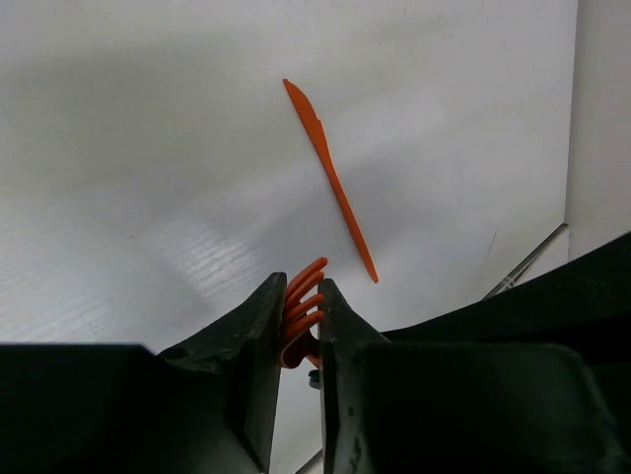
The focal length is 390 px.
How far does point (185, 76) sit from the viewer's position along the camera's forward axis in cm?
21.6

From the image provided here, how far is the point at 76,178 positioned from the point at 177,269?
75 mm

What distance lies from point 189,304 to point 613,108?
60.3cm

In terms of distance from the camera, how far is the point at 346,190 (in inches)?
12.26

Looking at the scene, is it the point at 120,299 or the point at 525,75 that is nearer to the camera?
the point at 120,299

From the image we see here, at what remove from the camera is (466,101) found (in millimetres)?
389

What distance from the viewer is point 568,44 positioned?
0.51 metres

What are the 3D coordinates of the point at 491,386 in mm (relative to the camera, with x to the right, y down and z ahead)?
(15, 12, 32)

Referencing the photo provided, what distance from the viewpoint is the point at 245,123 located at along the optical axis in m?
0.24

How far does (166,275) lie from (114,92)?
104 millimetres

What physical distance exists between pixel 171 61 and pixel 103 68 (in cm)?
3.5

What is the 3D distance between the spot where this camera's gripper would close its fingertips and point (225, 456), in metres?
0.08

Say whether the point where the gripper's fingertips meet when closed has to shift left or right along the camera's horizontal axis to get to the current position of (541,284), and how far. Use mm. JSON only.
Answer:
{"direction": "right", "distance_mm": 71}

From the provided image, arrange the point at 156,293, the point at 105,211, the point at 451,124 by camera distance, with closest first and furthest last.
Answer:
the point at 105,211, the point at 156,293, the point at 451,124

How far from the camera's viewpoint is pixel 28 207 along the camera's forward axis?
7.23 inches

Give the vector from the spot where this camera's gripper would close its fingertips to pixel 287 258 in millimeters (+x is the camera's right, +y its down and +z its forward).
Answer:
(-15, -4, 139)

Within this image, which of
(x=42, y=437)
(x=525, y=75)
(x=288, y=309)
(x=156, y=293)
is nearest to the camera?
(x=42, y=437)

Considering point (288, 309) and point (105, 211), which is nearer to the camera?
point (288, 309)

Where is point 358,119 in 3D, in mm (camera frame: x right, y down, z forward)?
(34, -94, 304)

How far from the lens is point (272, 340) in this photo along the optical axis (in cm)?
11.4

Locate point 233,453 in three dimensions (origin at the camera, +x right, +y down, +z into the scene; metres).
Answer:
(-0.016, 0.041, 0.074)

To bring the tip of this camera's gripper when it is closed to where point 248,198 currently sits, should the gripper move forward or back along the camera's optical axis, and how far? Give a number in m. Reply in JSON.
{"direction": "forward", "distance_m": 0.108}

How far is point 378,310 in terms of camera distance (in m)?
0.37

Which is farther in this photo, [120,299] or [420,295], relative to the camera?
[420,295]

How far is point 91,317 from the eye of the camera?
212 millimetres

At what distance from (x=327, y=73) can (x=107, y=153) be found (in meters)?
0.16

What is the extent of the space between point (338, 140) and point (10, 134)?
200mm
